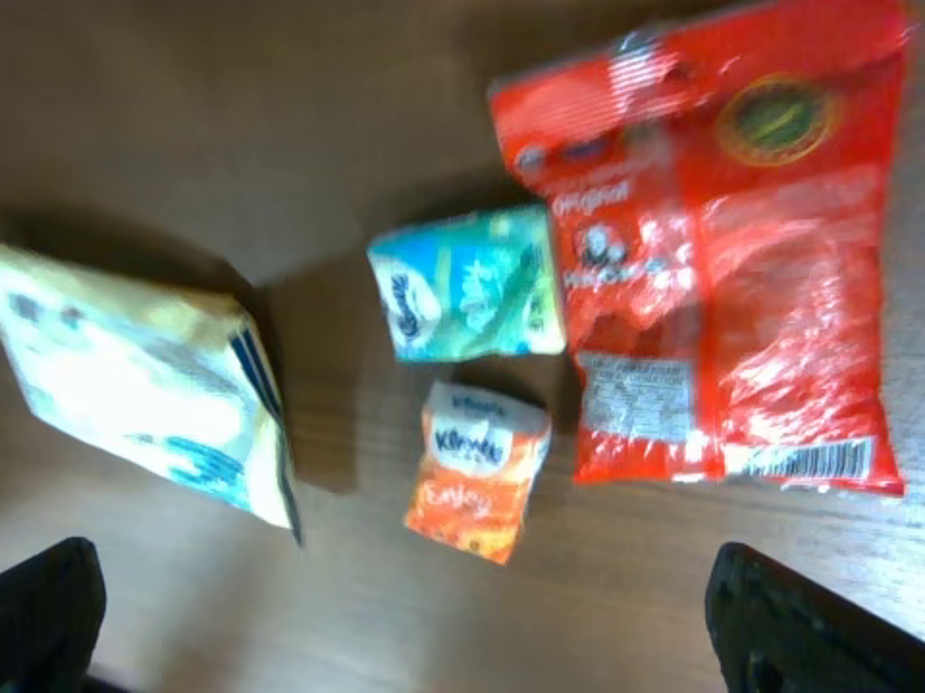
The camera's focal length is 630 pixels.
Q1. If I widen the canvas only on the side opposite where the barcode lies relative to the gripper, do I extend the right or left edge?
A1. Left

Q2. The red bag at pixel column 698, row 141 would vanish from the frame earliest under a pan in which direction, right or left?
A2. Left

Q3. When packing items in order from the camera's right side to its left side, would the gripper be packed after the barcode?
A3. Yes

